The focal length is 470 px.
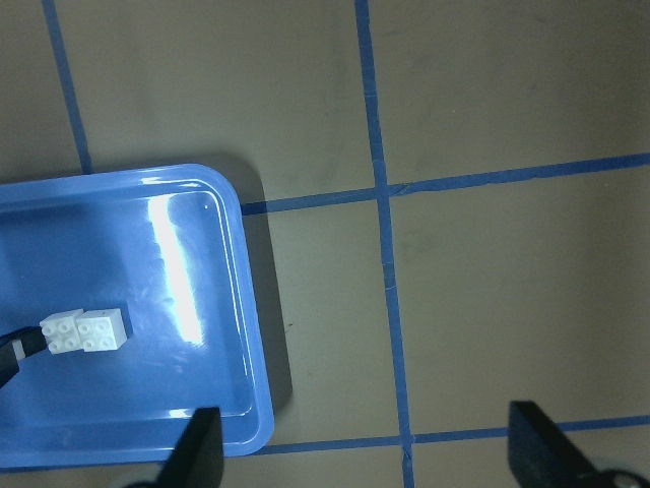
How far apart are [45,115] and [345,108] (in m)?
0.249

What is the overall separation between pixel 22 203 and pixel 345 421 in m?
0.350

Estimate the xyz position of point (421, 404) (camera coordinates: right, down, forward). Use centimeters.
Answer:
(8.9, 15.0, 44.3)

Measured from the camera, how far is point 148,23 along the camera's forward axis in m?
0.367

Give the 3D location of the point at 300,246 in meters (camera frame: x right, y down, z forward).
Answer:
(-0.023, 0.002, 0.409)

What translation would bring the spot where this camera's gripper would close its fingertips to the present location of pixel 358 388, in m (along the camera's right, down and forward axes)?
(0.017, 0.078, 0.282)

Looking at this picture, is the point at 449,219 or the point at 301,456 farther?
the point at 301,456

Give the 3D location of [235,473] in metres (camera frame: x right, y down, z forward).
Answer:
(-0.093, 0.231, 0.475)

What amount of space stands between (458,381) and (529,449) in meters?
0.320

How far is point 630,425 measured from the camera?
43.7 centimetres

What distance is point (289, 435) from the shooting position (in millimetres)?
460

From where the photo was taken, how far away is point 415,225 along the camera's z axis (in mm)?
398

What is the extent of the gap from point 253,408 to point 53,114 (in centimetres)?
31.0

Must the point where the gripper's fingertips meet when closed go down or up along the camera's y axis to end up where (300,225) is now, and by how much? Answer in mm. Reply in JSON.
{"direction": "up", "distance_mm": 74}

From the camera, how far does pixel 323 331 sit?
428 mm

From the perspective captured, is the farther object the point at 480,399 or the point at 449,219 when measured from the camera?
the point at 480,399

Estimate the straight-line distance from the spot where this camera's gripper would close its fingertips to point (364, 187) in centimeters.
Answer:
25.5

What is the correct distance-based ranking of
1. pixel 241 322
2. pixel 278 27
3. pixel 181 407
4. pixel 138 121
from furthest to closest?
pixel 181 407 → pixel 241 322 → pixel 138 121 → pixel 278 27

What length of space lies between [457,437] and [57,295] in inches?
15.63

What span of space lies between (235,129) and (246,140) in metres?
0.013

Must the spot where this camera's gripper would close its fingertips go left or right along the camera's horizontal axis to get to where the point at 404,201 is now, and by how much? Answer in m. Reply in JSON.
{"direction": "right", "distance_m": 0.053}

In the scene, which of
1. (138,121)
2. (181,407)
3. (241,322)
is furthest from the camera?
(181,407)

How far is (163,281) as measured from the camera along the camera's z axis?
42.2 cm

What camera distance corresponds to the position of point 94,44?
373 millimetres

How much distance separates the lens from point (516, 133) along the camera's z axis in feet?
1.227

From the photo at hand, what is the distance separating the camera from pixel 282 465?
469 mm
